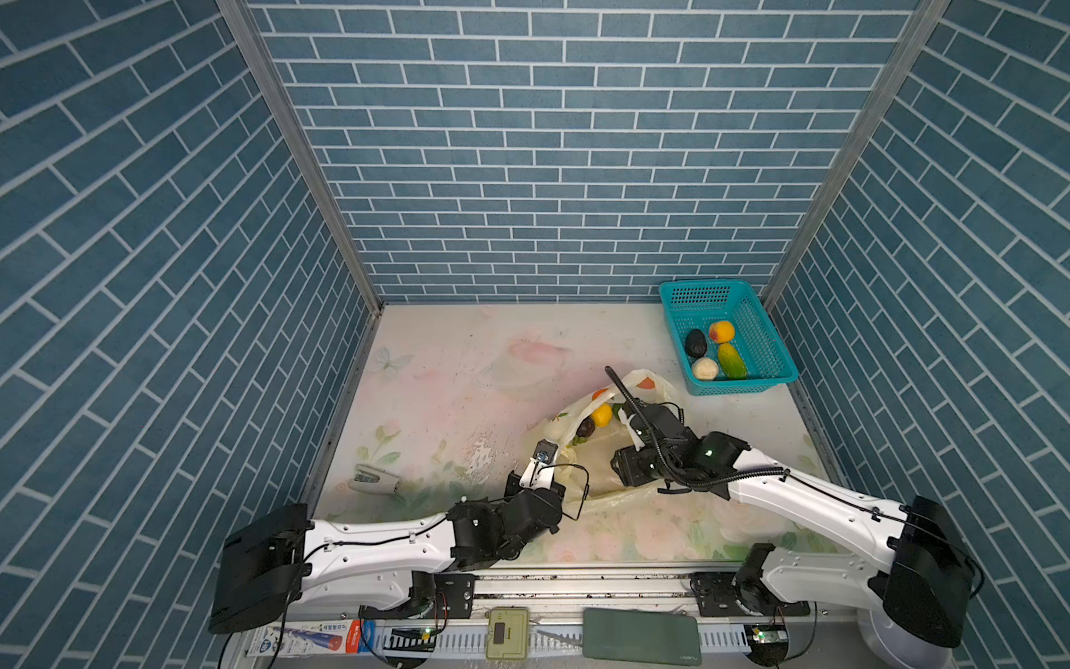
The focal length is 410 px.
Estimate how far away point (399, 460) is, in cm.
92.7
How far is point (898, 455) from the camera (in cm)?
80.2
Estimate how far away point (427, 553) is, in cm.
51.8
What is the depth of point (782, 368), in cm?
100.5
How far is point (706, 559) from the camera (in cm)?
80.2
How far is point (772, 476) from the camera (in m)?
0.522
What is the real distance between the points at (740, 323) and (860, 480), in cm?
46.7
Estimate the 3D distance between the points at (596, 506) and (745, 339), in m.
0.675
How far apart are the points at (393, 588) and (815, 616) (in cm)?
70.9
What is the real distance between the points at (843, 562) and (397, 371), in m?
0.989
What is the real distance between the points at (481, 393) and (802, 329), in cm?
87.7
